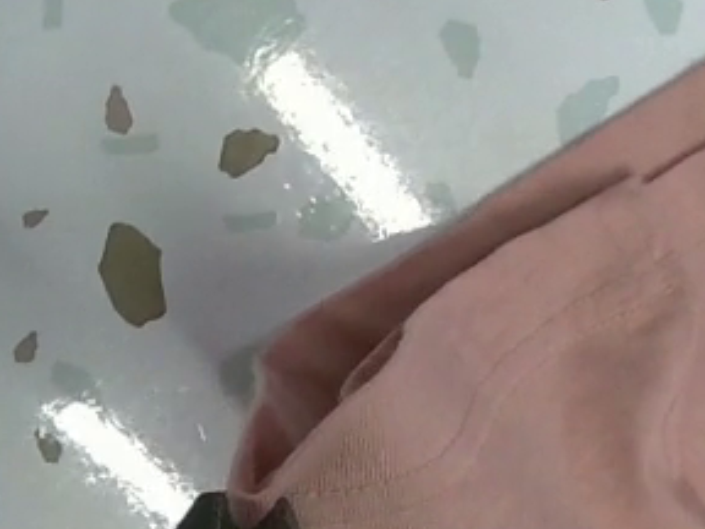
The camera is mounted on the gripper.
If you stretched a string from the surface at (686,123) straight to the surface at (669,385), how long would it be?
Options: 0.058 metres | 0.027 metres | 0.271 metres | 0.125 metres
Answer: 0.058 metres
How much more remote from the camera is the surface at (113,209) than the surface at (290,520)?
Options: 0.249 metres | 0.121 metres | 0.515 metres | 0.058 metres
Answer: 0.058 metres
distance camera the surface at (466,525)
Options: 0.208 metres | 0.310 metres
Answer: 0.208 metres
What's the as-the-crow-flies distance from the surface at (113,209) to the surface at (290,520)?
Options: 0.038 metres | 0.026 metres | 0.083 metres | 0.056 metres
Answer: 0.083 metres
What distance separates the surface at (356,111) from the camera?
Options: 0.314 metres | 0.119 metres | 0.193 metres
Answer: 0.193 metres
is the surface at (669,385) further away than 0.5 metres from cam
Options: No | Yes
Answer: No
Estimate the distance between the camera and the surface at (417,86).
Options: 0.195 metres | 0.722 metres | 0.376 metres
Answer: 0.195 metres
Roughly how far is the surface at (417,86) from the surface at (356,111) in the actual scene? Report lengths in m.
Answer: 0.013 metres.
